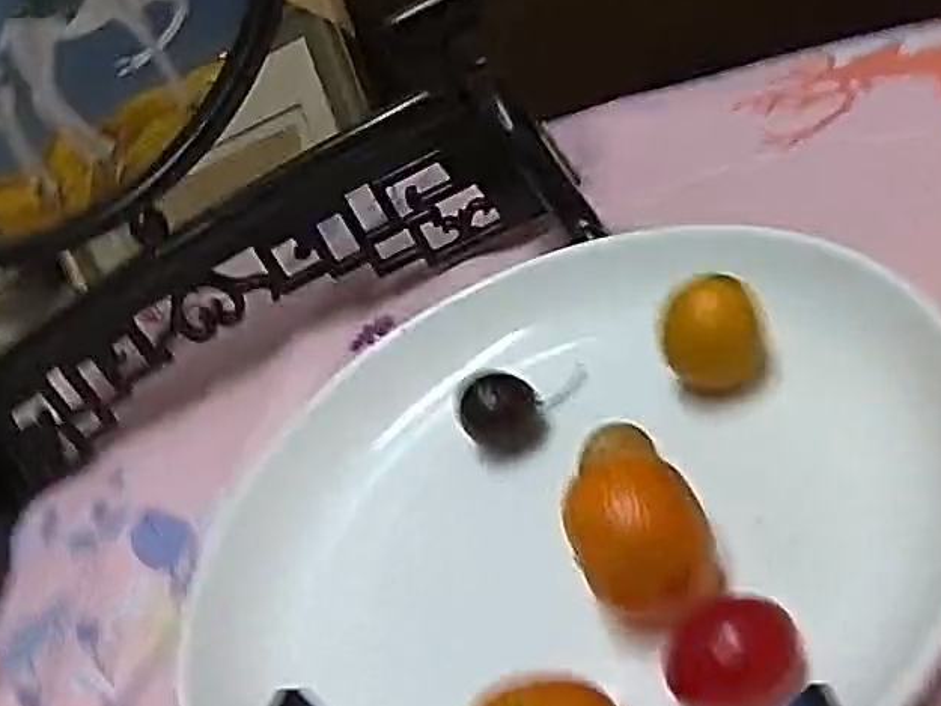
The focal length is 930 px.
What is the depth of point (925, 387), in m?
0.250
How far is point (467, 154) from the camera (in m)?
0.422
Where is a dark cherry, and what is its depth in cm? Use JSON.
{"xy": [500, 410], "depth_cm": 31.1}
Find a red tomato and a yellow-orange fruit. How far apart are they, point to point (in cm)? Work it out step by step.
Red tomato: at (730, 654), depth ≈ 20.7 cm
Yellow-orange fruit: at (714, 331), depth ≈ 29.0 cm
Gap in the image plane ≈ 8.7 cm
Depth gap = 29.0 − 20.7 = 8.3 cm
Total distance = √(gap in the image plane² + depth gap²) = √(8.7² + 8.3²) = 12.0 cm
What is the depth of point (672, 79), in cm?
104.1
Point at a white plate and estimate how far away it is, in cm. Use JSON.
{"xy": [362, 602], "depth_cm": 30.7}
